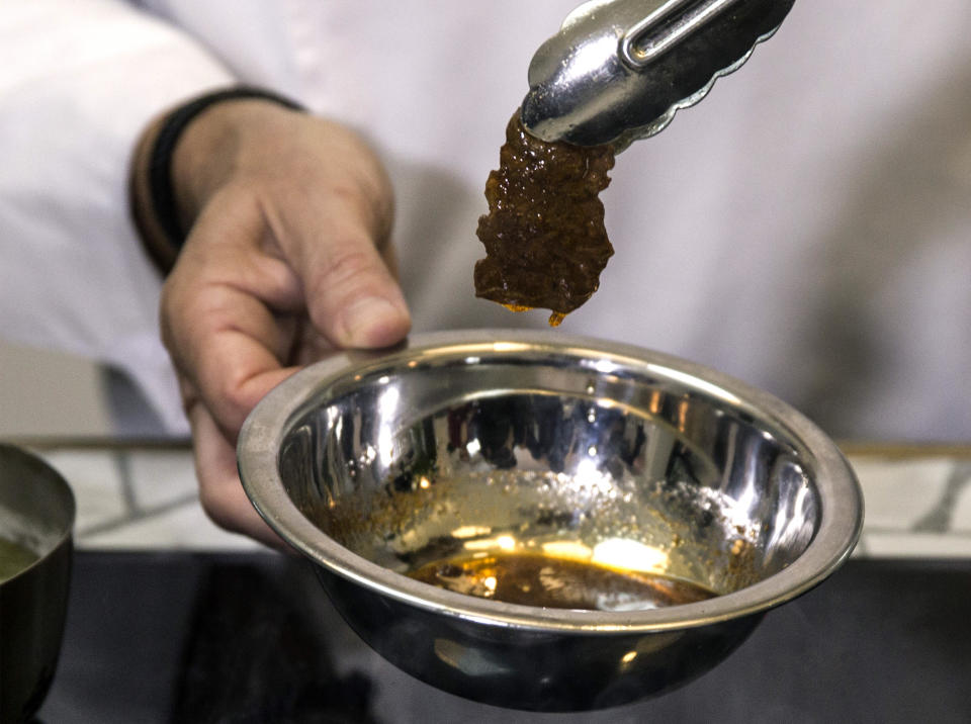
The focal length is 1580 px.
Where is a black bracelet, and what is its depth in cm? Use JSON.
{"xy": [167, 151], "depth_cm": 61.8}
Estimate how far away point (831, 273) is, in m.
0.63
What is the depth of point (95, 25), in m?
0.64
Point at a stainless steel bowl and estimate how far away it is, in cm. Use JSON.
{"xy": [551, 498], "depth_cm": 50.9}
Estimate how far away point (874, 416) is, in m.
0.66
